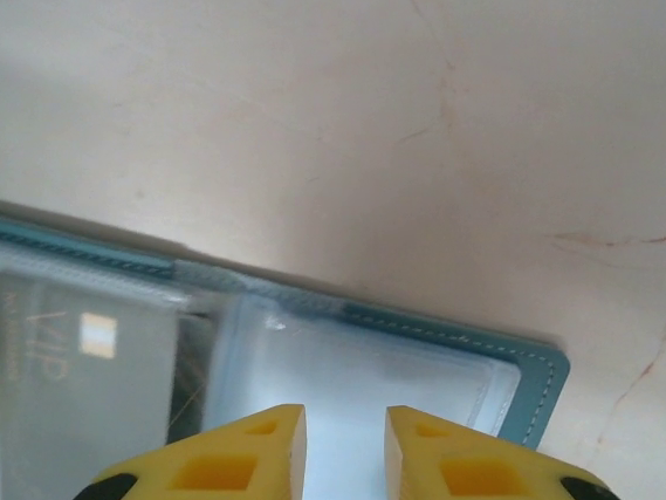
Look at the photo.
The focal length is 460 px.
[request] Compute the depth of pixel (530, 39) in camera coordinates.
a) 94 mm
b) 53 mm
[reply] a) 94 mm
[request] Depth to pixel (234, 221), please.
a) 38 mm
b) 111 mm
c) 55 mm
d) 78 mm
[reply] b) 111 mm
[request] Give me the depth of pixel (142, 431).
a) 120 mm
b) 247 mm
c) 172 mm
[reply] a) 120 mm
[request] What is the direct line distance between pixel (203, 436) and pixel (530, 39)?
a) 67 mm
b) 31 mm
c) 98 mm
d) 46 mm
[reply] c) 98 mm
